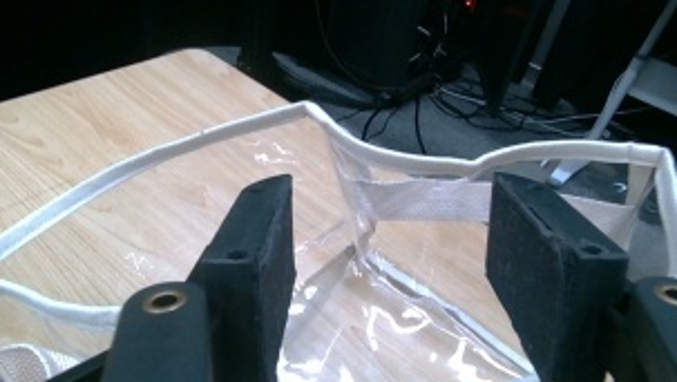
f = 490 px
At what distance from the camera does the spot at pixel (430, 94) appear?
199 centimetres
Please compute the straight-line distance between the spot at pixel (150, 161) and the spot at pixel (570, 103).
209 centimetres
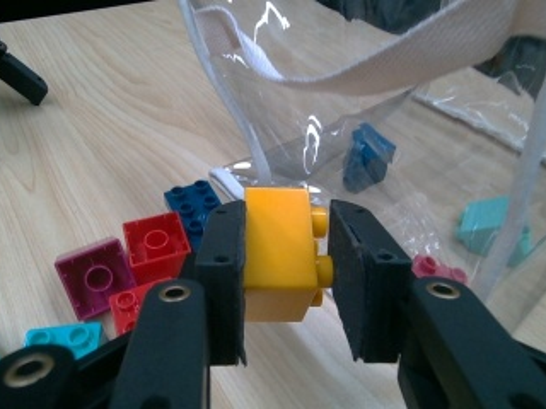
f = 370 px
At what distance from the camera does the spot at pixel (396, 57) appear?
13 centimetres
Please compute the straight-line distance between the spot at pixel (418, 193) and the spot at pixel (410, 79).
16 centimetres
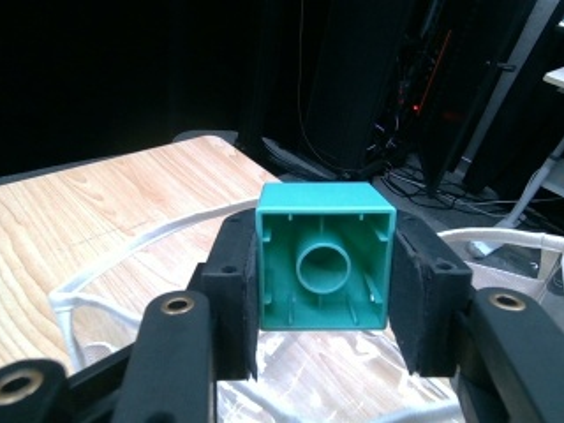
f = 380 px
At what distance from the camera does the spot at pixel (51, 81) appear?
120 centimetres
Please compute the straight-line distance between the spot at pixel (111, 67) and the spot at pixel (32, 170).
44 centimetres
